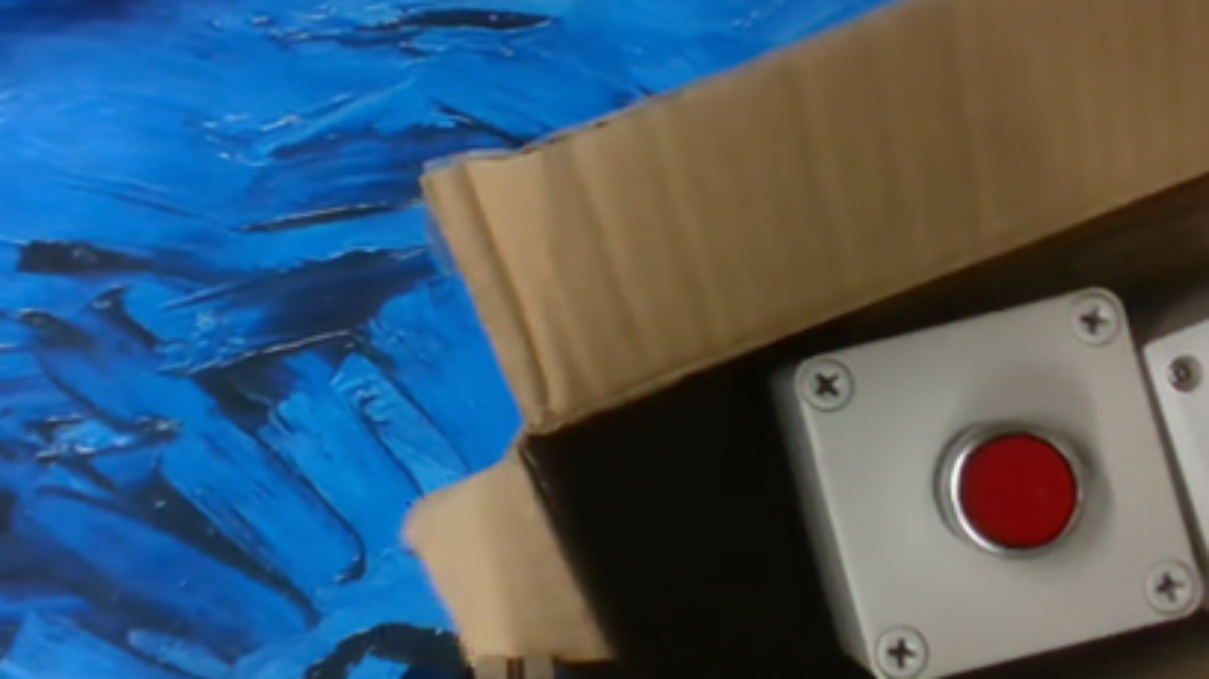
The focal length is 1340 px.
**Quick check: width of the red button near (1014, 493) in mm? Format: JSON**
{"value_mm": 24}

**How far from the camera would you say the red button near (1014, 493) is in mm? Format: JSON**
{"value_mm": 282}

